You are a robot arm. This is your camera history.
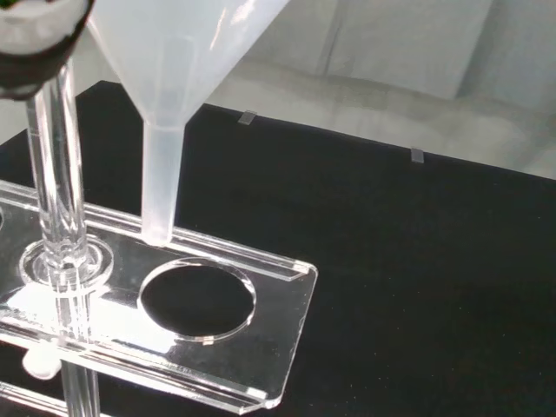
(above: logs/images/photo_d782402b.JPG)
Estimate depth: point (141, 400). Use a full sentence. Point (141, 400) sits 37.9 centimeters from the camera.
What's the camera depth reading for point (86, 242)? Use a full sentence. The z-distance from the camera to point (86, 242) is 21.9 centimeters.
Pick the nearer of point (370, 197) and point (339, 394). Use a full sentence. For point (370, 197) versus point (339, 394), closer to the camera is point (339, 394).
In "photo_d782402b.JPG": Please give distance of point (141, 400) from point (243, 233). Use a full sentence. The 3D distance between point (141, 400) and point (243, 233) comes to 21.7 centimeters.
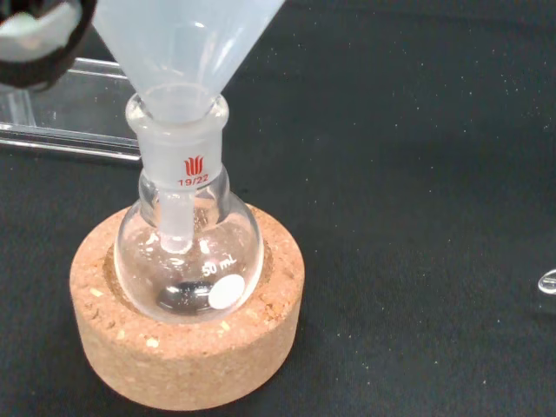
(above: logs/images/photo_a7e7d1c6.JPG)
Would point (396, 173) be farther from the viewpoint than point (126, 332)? Yes.
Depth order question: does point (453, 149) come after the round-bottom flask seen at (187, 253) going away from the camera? Yes.
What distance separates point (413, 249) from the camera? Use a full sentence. Relative to the camera, point (413, 249) sits at a depth of 24.6 centimeters.
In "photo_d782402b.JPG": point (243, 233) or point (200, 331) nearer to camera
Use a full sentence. In the comparison between point (243, 233) and point (200, 331), the closer to the camera is point (200, 331).
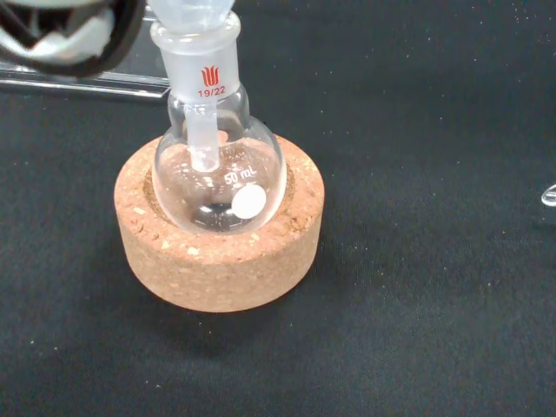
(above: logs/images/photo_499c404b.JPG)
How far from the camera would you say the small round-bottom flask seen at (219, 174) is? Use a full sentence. Relative to the camera, the small round-bottom flask seen at (219, 174) sits at a depth of 17.9 centimeters.
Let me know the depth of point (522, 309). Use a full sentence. Looking through the camera, point (522, 309) is about 20.3 centimeters away.
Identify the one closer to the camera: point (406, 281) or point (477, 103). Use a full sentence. Of point (406, 281) and point (477, 103), the one in front from the camera's view is point (406, 281).
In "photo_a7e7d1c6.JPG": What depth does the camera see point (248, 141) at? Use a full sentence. Point (248, 141) sits 30.8 centimeters from the camera.
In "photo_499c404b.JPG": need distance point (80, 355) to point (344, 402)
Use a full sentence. From point (80, 355) to point (344, 402) it is 8.8 centimeters.
